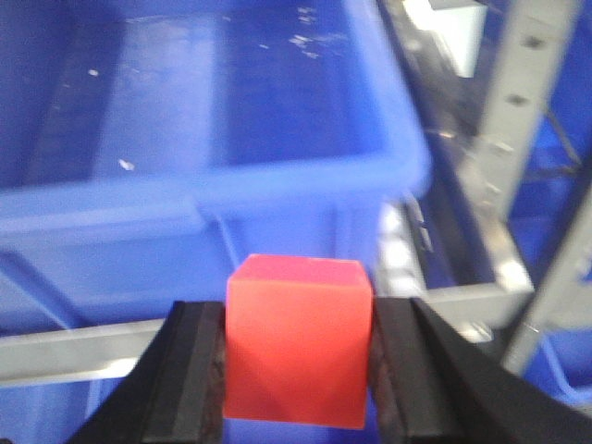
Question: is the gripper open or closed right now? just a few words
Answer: closed on a red block

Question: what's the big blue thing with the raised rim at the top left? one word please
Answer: bin

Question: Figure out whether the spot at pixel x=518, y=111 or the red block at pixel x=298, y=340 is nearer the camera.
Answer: The red block

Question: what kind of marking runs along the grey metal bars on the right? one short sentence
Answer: they have rows of holes or slots along them.

